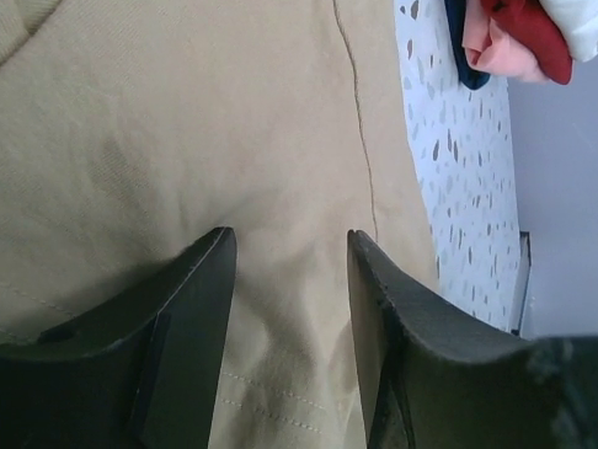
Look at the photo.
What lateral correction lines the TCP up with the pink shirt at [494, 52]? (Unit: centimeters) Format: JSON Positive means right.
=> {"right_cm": 15.4}
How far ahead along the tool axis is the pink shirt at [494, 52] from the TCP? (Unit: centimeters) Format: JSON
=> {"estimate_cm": 23.7}
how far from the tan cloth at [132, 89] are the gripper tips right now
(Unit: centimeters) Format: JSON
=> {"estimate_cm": 6.3}
